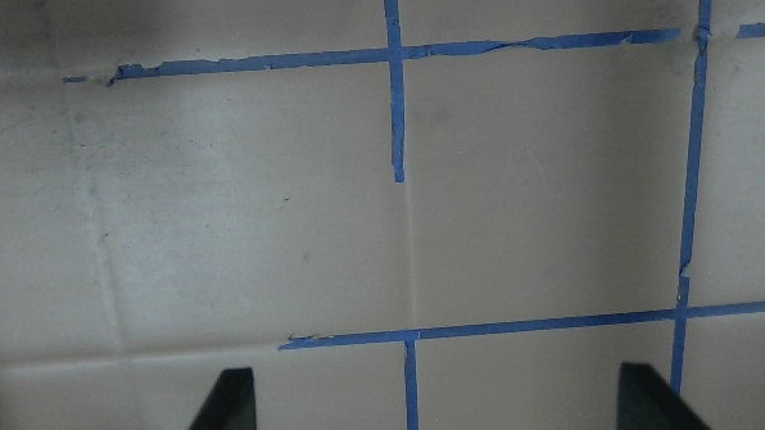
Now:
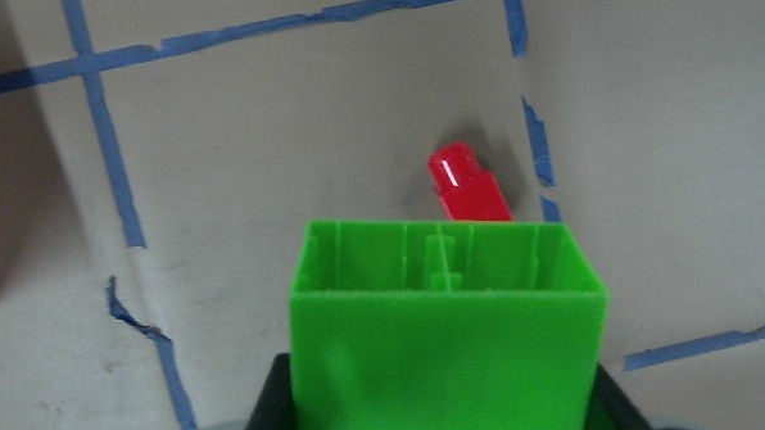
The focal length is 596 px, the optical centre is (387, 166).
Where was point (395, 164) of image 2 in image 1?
out of view
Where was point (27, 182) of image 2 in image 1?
out of view
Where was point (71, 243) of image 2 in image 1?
out of view
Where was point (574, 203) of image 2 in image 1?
out of view
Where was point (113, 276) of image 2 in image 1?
out of view
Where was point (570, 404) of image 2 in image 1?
moved
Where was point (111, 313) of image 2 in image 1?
out of view
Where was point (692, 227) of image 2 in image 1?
out of view
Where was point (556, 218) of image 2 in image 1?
out of view
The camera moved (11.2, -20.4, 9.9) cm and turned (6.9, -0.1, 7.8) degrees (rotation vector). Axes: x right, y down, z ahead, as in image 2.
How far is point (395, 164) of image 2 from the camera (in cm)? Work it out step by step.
Same point in image 1: out of view, so can't triangulate
Estimated depth ≈ 34.0 cm
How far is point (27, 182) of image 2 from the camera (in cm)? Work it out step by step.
Same point in image 1: out of view, so can't triangulate
Estimated depth ≈ 32.5 cm
